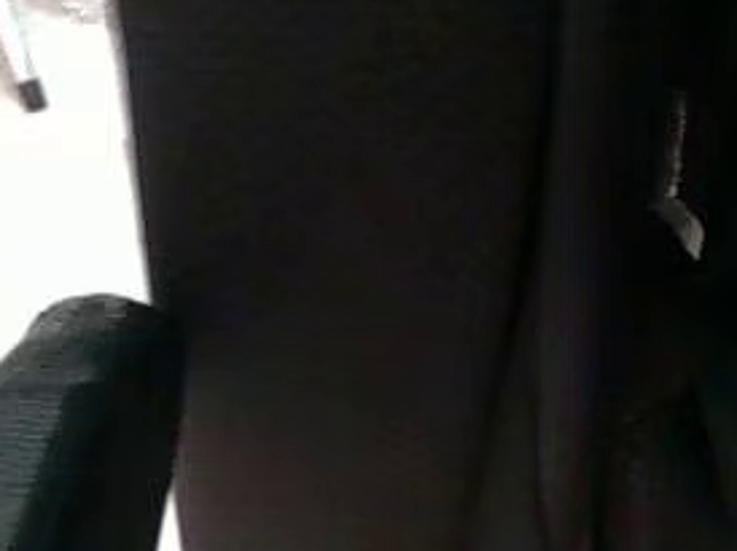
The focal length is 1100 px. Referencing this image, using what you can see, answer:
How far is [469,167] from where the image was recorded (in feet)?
0.293

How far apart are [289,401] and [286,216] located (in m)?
0.021

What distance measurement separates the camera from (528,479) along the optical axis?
106mm

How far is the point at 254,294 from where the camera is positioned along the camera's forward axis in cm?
10.0

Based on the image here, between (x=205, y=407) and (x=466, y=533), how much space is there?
0.030m

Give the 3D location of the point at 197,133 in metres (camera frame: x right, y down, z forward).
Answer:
(-0.014, -0.012, 0.092)

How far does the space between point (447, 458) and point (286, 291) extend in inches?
0.94

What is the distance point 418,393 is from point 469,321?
0.010m

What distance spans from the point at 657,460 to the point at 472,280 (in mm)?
26

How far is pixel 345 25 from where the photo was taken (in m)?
0.084

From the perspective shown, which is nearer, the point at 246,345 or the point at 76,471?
the point at 76,471

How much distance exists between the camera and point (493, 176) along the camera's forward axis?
0.089 meters

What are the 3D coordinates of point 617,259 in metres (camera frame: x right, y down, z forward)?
(0.021, -0.001, 0.092)

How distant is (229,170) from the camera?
9.3 cm

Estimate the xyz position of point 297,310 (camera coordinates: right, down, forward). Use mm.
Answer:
(-6, 3, 100)

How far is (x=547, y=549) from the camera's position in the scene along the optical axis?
0.109 m

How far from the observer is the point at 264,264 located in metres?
0.098

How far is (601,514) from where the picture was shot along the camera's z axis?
0.353 feet

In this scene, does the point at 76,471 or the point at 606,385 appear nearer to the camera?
the point at 76,471
